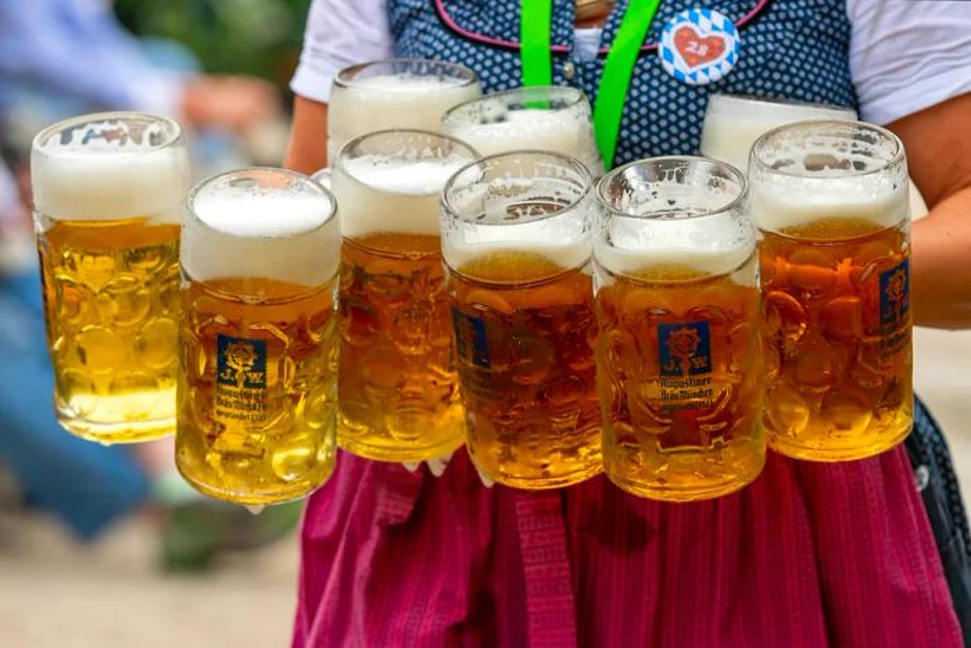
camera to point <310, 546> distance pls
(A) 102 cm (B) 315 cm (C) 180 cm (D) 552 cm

(C)

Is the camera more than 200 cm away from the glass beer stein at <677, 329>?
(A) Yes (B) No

(B)

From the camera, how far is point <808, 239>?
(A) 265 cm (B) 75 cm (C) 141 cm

(C)

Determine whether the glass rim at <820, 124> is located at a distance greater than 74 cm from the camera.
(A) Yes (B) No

(A)

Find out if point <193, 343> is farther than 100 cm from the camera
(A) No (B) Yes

(B)

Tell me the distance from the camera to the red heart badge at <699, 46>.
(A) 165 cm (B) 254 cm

(A)

